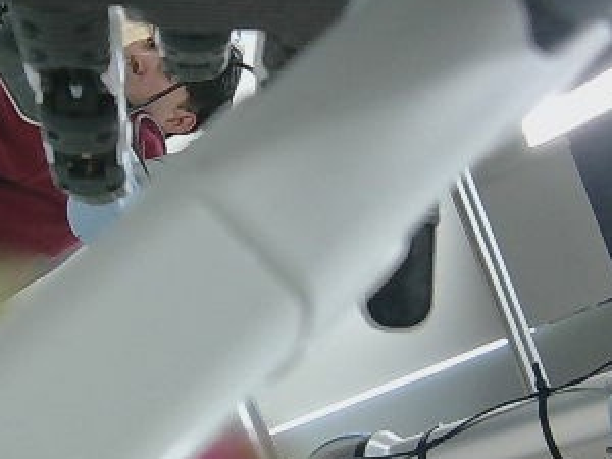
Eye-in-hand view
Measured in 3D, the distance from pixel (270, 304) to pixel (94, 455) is 0.017 m.
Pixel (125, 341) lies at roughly 0.067 m from the camera.
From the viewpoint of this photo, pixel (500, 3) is 0.076 m away.
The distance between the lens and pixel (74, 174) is 0.198 m.
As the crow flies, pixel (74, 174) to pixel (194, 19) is 0.108 m.
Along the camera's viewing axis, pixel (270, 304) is 0.069 m out.
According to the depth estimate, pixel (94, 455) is 0.065 m from the camera.
